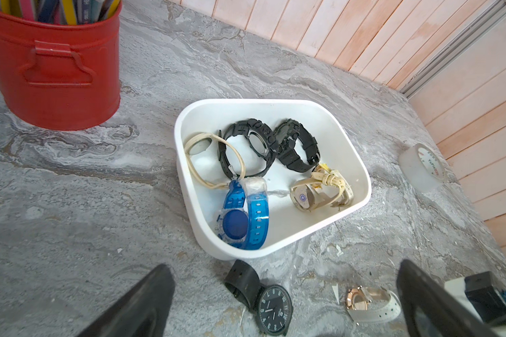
Q: In this image, how far are the gripper's fingertips from the white storage box at column 257, row 103?
A: around 0.221 m
Q: How far to the side of the end effector does the black-dialled watch at column 274, row 310 lie?
A: 0.010 m to the left
Q: Question for the scene: gripper goes 0.2 m ahead in its facing direction — is the black-dialled watch at column 274, row 310 still beyond it?
A: no
Q: How far vertically does the black-dialled watch at column 274, row 310 sit from the gripper's forward line, in the gripper's own frame?
A: 0.152 m down
